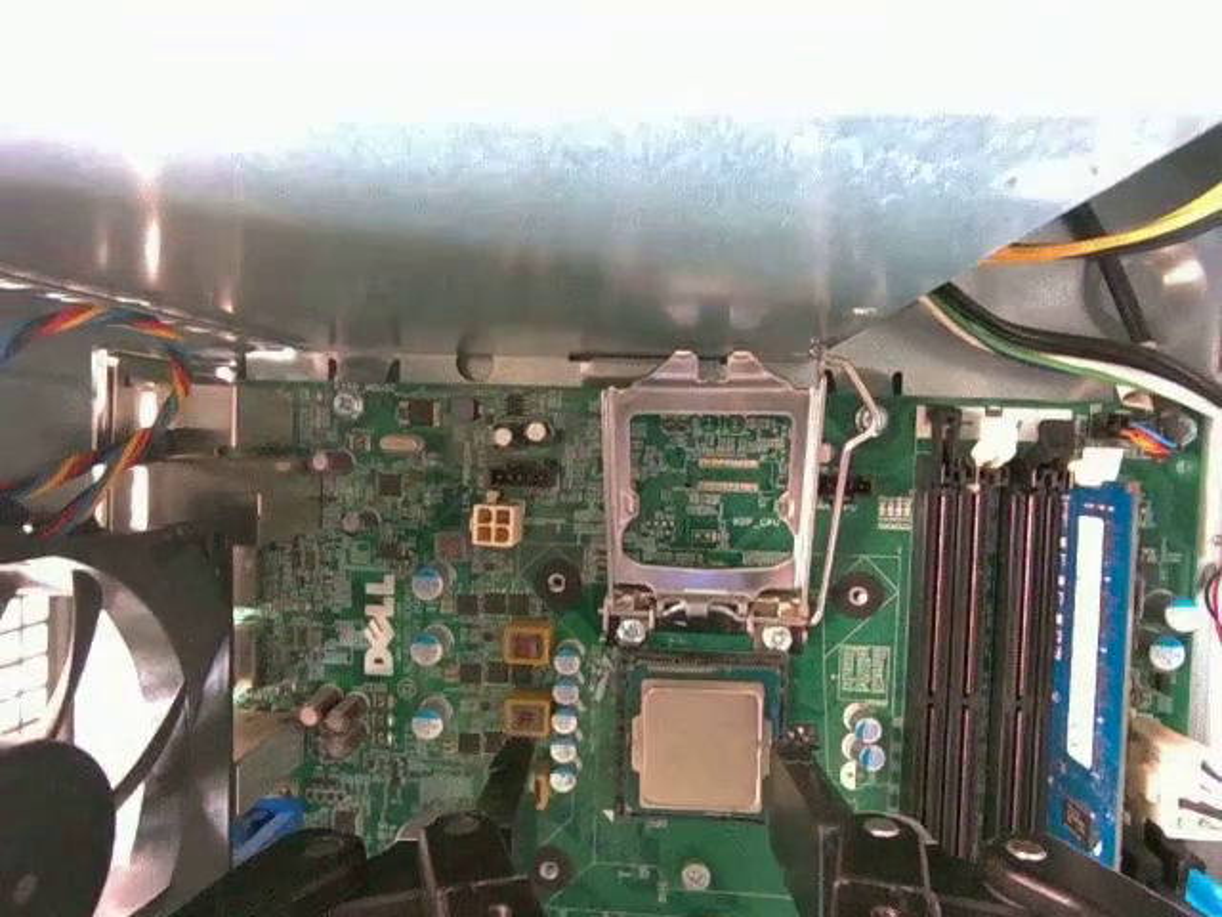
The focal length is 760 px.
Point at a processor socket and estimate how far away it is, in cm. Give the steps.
Location: (701, 734)
Edges: (699, 810), (703, 680)
Apparent span = √((703 − 699)² + (810 − 680)²) = 130 px
Physical span ≈ 3.3 cm
Depth = focal length × physical span / apparent span = 760 × 3.3 / 130 = 19.3 cm
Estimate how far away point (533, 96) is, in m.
0.05
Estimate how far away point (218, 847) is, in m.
0.15
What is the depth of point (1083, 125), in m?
0.05
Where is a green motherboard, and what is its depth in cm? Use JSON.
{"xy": [417, 453], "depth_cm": 19.5}
